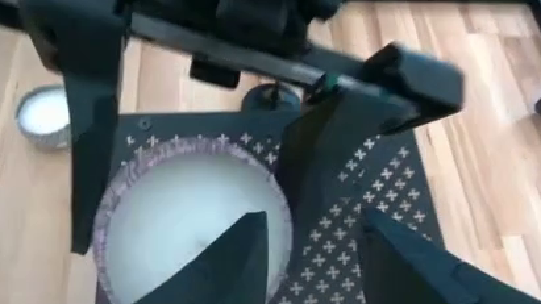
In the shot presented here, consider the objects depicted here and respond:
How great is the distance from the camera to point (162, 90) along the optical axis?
47.4 cm

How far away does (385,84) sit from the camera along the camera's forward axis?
0.153 m

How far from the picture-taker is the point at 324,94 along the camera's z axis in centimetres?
15.5

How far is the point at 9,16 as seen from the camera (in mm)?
151

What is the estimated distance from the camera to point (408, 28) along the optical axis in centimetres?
54.7

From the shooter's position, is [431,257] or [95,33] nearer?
[431,257]

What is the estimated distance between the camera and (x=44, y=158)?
424 mm

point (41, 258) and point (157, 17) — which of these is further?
point (41, 258)

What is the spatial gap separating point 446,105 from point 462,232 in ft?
1.034

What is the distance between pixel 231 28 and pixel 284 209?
0.212 feet

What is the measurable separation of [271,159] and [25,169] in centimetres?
27.2

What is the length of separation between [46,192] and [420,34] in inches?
18.40

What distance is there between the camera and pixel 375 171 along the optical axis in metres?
0.290

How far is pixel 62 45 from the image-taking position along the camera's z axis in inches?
5.01

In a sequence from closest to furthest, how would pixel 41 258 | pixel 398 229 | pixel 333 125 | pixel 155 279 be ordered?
pixel 398 229
pixel 155 279
pixel 333 125
pixel 41 258

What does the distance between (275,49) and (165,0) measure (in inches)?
1.66

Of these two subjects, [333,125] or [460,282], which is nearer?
[460,282]

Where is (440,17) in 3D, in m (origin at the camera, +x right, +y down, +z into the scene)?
(0.225, -0.178, 0.561)

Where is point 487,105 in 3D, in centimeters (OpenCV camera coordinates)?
(25.7, -5.5, 50.0)

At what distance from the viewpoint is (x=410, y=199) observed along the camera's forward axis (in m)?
0.281

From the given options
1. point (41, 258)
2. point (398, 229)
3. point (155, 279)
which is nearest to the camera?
point (398, 229)

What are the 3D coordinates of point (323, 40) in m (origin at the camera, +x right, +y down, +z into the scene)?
(0.065, -0.138, 0.526)

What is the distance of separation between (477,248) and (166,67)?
1.252ft
